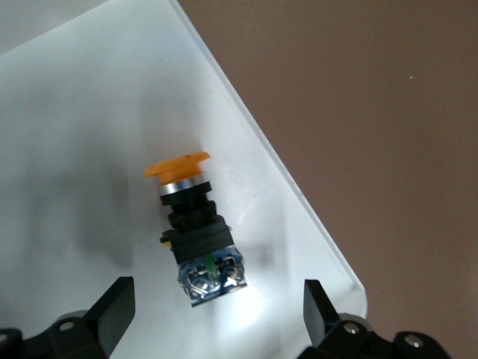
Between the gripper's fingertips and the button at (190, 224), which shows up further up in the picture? the button at (190, 224)
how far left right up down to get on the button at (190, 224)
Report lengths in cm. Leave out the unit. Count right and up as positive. [-1.8, +3.4]
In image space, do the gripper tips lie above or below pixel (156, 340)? above
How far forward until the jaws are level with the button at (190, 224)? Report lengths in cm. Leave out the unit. 0.6
